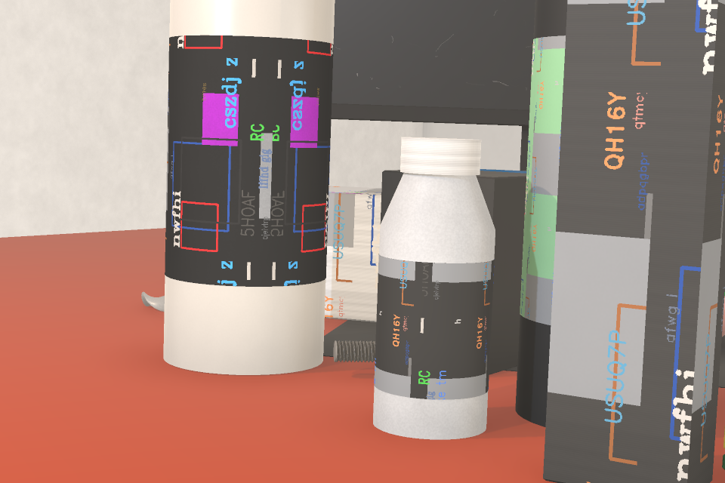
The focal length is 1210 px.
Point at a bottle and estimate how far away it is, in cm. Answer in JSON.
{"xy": [435, 295], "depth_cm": 43.7}
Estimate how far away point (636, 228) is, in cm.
37.4
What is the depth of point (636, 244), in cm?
37.5
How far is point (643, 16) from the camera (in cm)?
36.9
